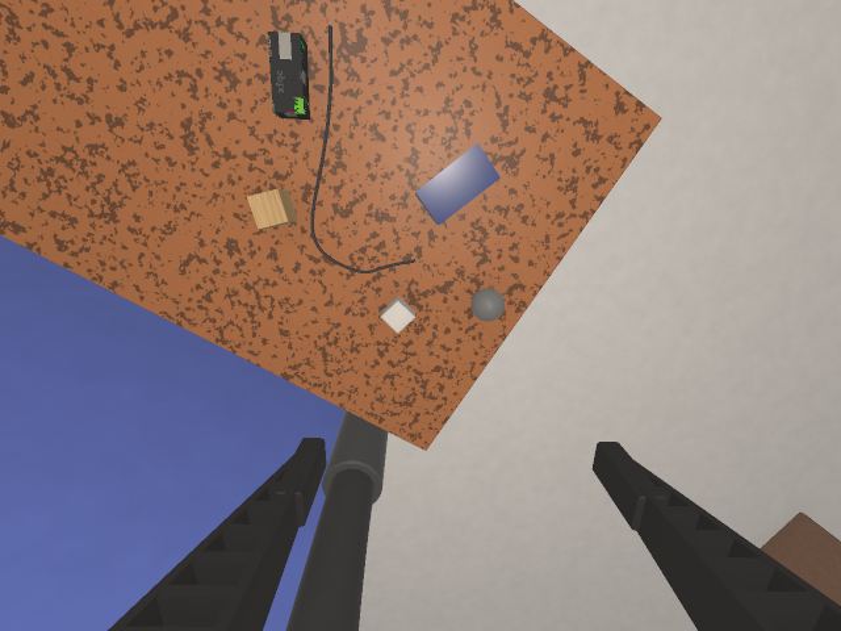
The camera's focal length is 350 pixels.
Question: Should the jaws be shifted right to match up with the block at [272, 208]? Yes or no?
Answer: no

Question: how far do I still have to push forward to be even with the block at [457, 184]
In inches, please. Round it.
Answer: 11 inches

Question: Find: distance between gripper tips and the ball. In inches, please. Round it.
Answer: 12 inches

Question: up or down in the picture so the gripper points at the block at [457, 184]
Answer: up

